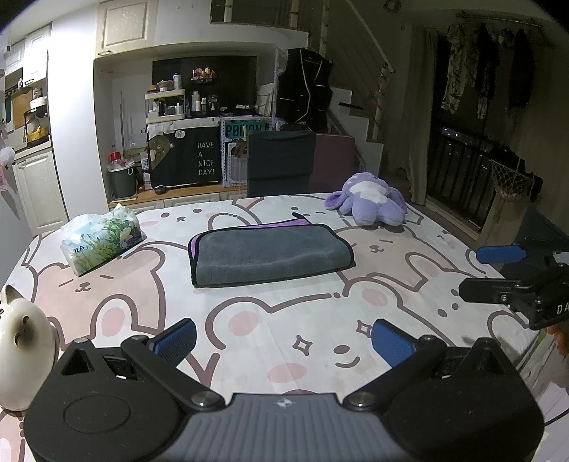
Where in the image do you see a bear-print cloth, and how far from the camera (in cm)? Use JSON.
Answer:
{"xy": [285, 320], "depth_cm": 38.9}

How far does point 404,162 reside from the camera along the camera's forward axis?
293.2 cm

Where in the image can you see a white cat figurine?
(23, 341)

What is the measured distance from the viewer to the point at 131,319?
359 millimetres

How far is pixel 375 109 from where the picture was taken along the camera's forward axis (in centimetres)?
214.8

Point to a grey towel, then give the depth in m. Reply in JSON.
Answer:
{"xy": [270, 254], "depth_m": 0.505}

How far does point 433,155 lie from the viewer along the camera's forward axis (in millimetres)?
2634

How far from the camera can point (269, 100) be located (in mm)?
1908

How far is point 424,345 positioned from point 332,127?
239.1 cm

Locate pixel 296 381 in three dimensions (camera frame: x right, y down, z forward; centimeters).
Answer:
(1.6, 15.1, 30.6)

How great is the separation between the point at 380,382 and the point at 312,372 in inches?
10.75

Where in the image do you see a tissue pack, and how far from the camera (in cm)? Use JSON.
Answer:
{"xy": [101, 240], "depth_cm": 43.6}

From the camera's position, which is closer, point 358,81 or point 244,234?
point 244,234

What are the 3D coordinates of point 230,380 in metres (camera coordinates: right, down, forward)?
(-0.066, 0.148, 0.300)

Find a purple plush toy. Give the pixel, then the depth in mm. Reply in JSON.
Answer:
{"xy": [370, 204], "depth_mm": 629}

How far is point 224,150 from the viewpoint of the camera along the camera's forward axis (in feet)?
6.51

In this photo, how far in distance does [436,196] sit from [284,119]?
2.04 m

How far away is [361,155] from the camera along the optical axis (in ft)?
7.80

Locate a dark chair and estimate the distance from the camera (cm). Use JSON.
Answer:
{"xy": [281, 162], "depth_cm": 132.8}

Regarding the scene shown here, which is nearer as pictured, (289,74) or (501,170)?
(501,170)

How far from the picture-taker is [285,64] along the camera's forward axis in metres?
1.67

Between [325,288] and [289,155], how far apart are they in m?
1.05

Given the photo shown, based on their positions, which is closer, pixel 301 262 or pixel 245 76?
pixel 301 262
